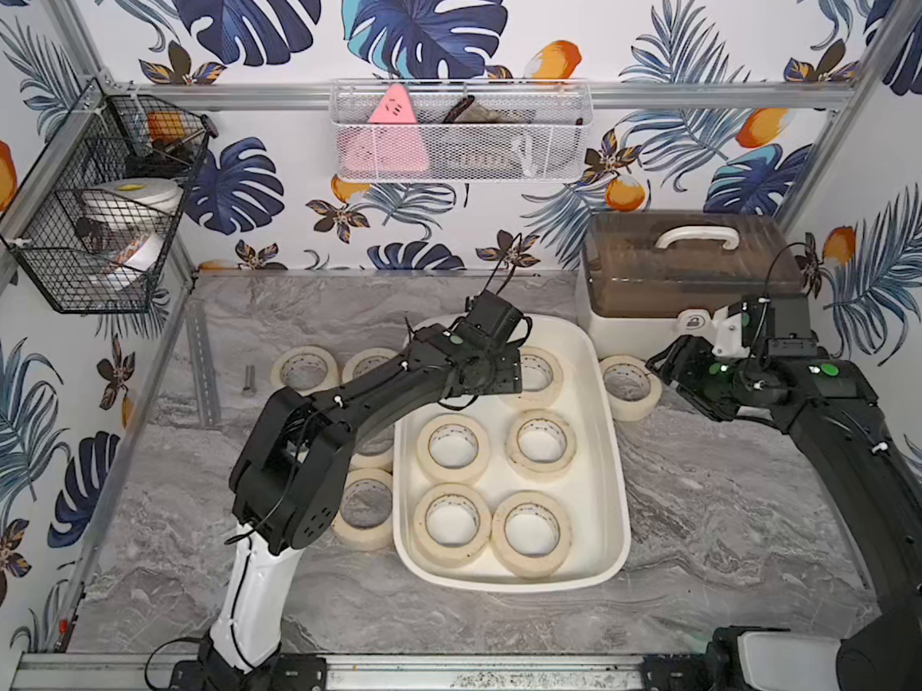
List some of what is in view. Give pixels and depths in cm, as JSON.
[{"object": "cream tape roll", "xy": [541, 445], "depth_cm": 97.5}, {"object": "cream tape roll", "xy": [452, 447], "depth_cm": 97.3}, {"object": "black wire basket", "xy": [95, 213], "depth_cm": 81.9}, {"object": "perforated metal DIN rail", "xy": [197, 314], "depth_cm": 117.7}, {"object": "pink triangle in basket", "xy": [392, 142], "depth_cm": 89.9}, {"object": "white object in black basket", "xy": [123, 235], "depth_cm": 84.8}]
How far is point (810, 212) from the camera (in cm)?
111.4
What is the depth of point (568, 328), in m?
1.047
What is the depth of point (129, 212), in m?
0.818
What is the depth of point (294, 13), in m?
0.864
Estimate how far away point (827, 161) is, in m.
1.023
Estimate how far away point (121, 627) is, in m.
0.813
